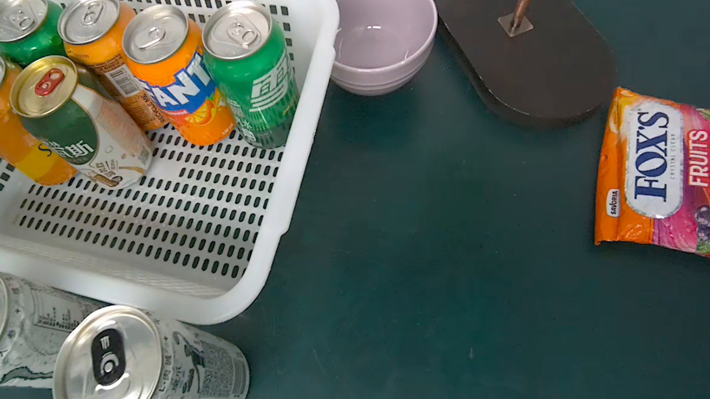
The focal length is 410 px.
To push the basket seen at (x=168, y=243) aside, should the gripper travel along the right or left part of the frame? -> left
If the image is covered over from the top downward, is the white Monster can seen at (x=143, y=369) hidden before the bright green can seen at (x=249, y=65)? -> no
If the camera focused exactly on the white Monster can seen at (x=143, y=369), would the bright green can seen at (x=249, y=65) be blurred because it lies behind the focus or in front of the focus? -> behind the focus
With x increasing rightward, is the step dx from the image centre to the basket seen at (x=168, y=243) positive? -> no
